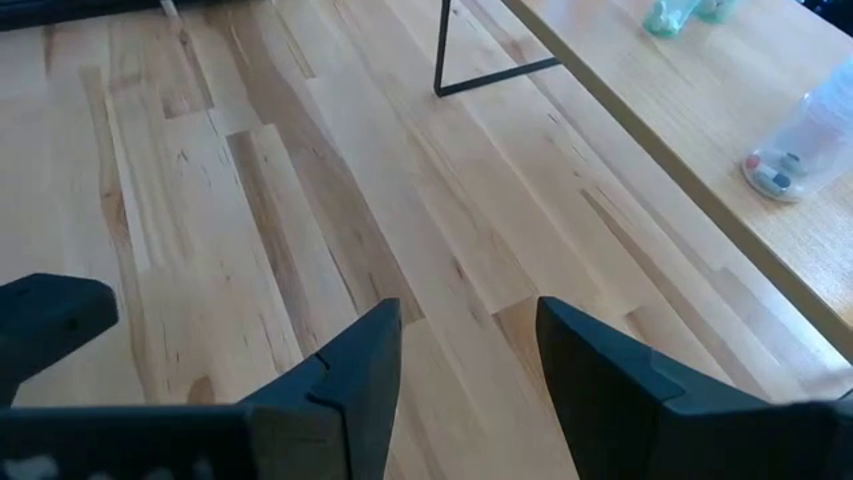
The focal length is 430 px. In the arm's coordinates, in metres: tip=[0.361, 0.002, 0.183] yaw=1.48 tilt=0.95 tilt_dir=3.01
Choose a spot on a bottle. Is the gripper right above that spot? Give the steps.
Bottle: pixel (801, 159)
Spot straight below the gripper: (435, 439)
Error right in the picture ≈ 0.153 m
Error up in the picture ≈ 0.089 m
Picture right, in the arm's axes = (cos(yaw), sin(yaw)) = (cos(1.48), sin(1.48)) = (0.091, 0.996)
Picture up, in the arm's axes = (-sin(yaw), cos(yaw)) = (-0.996, 0.091)
Move = error right × picture right + error up × picture up = 0.153 × (0.091, 0.996) + 0.089 × (-0.996, 0.091) = (-0.075, 0.160) m
Target = tip + move = (0.361, 0.002) + (-0.075, 0.160) = (0.286, 0.162) m
Distance to move = √((-0.075)² + 0.160²) = 0.177 m
Lined up (within 0.02 m)? 0.177 ≥ 0.02, so no
